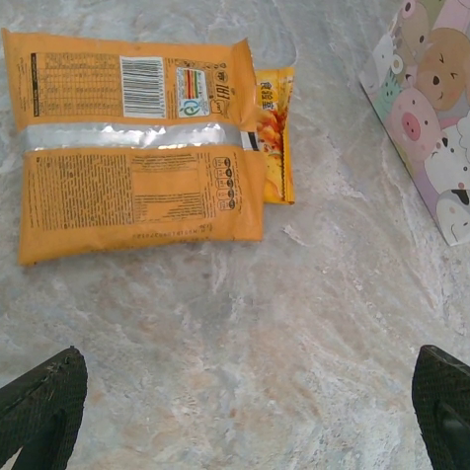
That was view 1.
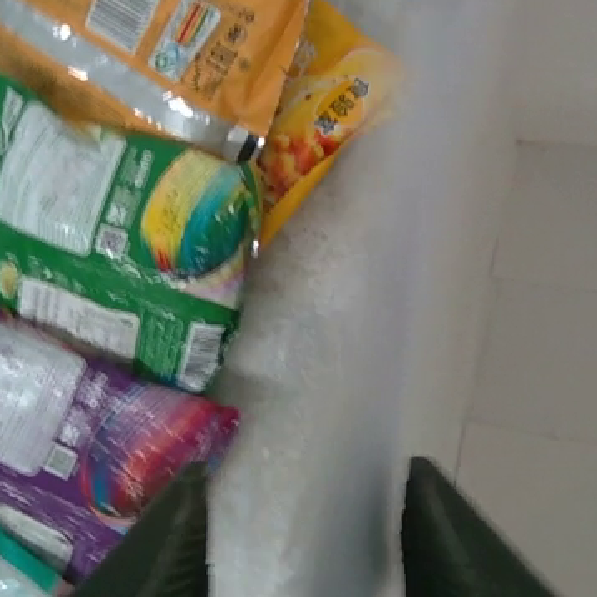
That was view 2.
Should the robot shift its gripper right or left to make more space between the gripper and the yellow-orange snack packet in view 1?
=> Right
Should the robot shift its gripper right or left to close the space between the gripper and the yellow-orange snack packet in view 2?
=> Left
